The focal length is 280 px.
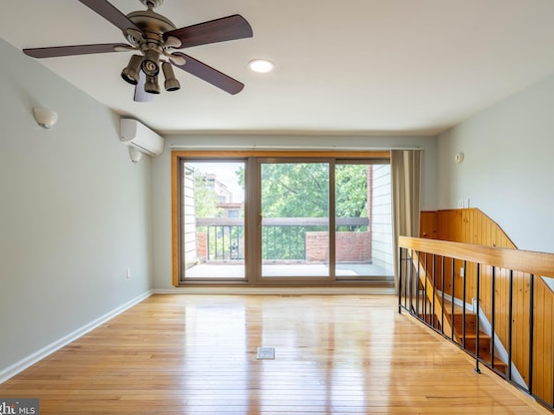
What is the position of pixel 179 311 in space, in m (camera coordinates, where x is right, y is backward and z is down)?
(-1.11, -3.31, 1.20)

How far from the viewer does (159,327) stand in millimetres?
2852

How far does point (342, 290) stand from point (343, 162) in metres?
1.83

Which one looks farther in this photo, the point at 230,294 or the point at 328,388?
the point at 230,294

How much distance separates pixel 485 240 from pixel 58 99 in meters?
4.27

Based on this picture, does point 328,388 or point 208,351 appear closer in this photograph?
point 328,388

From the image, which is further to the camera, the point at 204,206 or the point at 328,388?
the point at 204,206

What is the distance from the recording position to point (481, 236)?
3024 millimetres

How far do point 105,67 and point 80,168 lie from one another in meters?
0.98

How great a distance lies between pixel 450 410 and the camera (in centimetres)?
159

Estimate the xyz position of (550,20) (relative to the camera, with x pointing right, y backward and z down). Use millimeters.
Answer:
(1564, -1548, -1068)

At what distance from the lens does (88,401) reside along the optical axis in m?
1.78

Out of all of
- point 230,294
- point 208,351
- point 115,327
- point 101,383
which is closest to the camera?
point 101,383

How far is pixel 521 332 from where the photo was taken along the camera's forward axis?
102 inches

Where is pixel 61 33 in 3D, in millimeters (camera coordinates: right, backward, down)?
(-1313, -1800, -1066)

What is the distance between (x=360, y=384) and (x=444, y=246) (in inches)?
50.3

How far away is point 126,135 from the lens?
3.25 m

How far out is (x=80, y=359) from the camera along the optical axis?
2265 millimetres

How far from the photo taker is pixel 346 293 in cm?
393

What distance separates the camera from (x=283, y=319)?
3.00 m

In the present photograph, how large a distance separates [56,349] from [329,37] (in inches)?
124

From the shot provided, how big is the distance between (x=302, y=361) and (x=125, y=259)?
2382 mm

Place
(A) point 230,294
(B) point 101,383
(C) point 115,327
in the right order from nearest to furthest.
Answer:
1. (B) point 101,383
2. (C) point 115,327
3. (A) point 230,294
